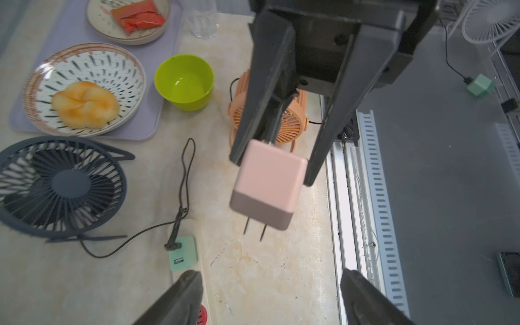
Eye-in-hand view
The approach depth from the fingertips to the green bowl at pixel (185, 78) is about 38 cm.
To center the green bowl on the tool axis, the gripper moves 17 cm to the left and 8 cm up.
